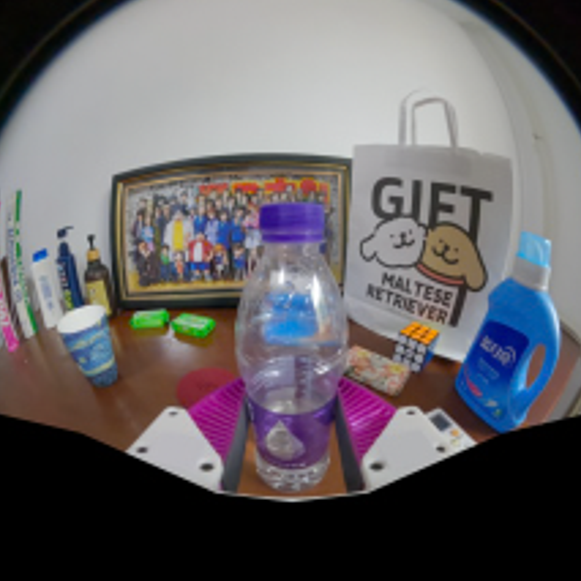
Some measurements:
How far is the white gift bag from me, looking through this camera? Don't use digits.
three hundred thirteen millimetres
